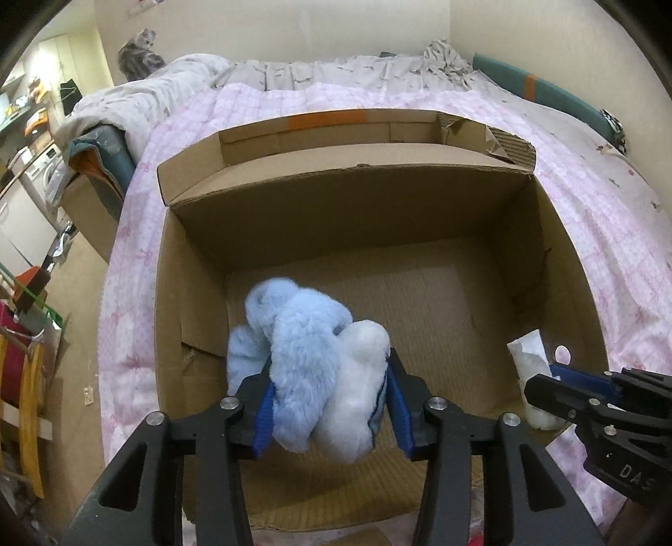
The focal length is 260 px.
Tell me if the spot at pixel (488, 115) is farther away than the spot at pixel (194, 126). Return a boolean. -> true
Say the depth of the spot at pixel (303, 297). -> 113 mm
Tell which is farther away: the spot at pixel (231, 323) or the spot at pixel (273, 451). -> the spot at pixel (231, 323)
